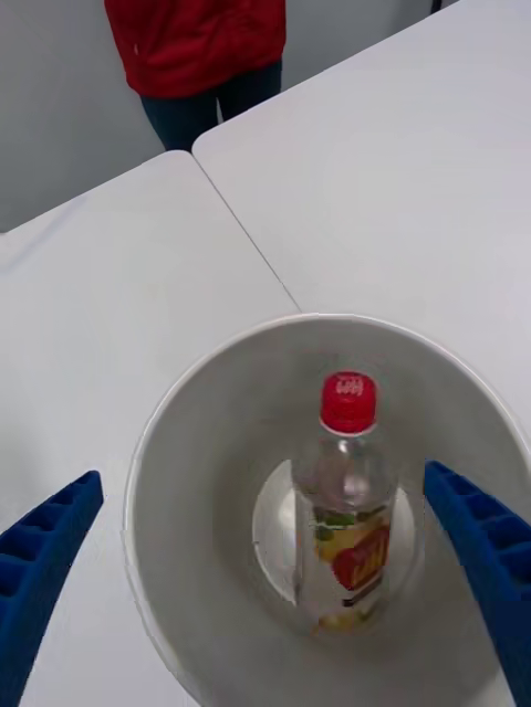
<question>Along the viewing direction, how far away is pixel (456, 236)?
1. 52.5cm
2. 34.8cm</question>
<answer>1</answer>
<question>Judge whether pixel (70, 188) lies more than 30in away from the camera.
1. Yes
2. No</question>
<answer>1</answer>
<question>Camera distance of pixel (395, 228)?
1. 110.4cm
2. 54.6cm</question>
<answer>2</answer>
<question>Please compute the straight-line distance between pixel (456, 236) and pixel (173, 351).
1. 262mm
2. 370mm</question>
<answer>2</answer>
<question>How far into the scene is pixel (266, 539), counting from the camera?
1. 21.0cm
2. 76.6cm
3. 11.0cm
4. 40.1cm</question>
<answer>4</answer>
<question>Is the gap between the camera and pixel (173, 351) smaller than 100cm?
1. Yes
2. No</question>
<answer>1</answer>
